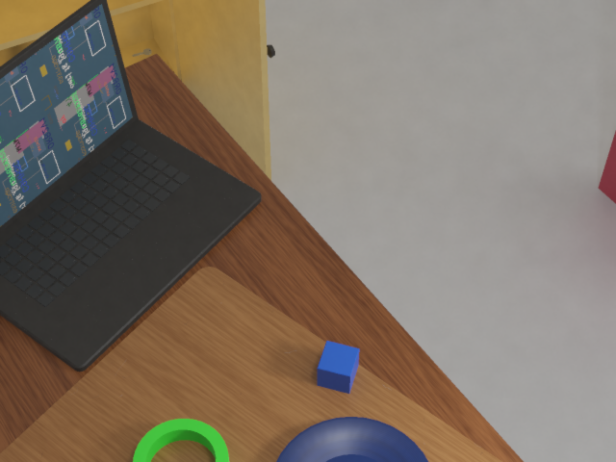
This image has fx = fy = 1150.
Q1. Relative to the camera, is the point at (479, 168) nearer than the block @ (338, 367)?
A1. no

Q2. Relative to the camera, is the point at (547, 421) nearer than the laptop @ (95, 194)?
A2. no

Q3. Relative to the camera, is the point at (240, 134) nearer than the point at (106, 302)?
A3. no

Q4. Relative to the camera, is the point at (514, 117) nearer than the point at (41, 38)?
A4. no

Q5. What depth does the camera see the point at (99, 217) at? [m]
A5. around 1.47m

